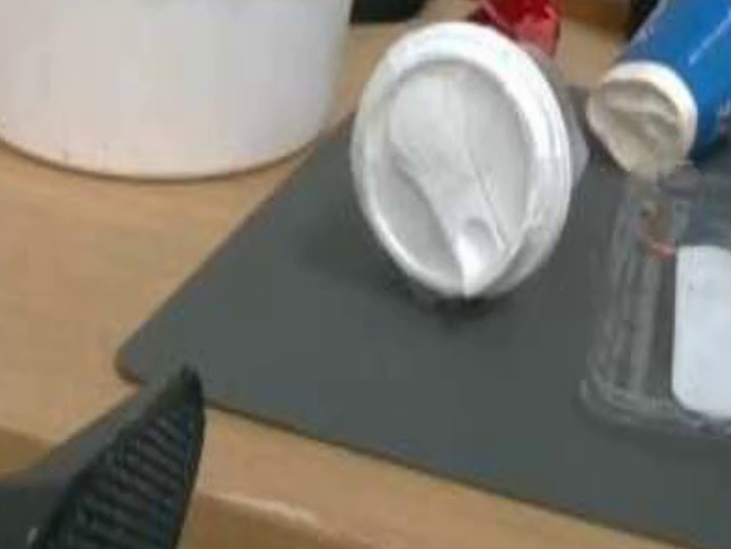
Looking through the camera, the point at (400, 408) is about 326 mm away.
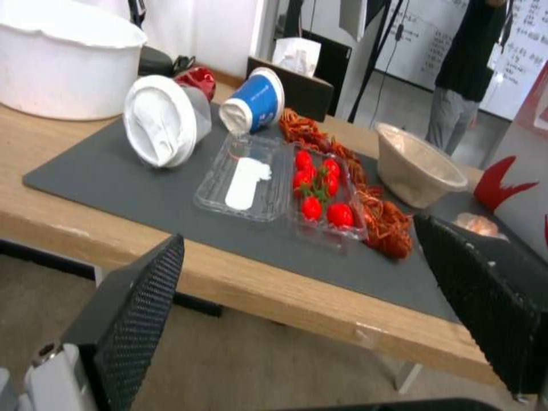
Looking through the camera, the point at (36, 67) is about 346 mm away.
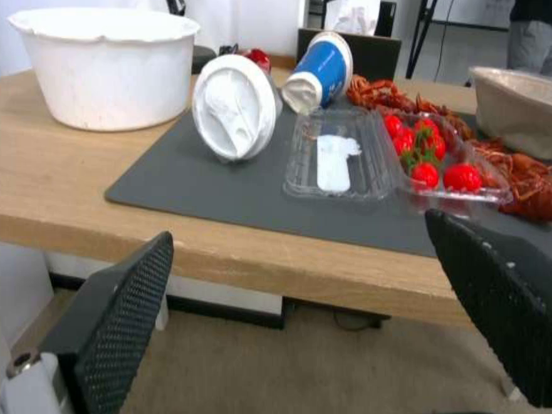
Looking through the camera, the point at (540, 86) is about 494 mm away.
